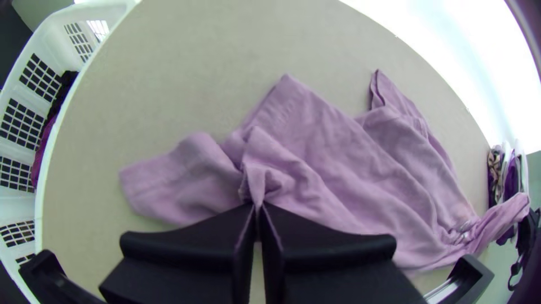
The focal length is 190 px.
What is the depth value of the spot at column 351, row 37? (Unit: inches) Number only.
7.8
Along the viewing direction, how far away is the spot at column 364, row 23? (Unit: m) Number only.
0.212
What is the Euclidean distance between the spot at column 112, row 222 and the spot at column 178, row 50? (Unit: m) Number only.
0.170
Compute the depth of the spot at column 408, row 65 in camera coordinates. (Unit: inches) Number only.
8.4
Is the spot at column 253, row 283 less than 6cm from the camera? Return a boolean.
False
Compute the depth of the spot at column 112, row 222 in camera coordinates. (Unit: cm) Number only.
12.5
